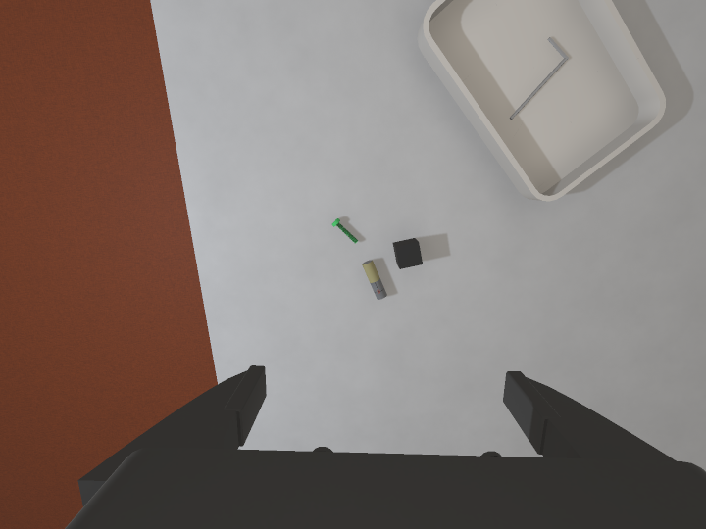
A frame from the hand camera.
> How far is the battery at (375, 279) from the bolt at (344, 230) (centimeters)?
7.1
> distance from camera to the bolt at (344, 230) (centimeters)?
41.4
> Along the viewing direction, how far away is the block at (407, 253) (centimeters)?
40.1
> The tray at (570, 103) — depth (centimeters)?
38.5
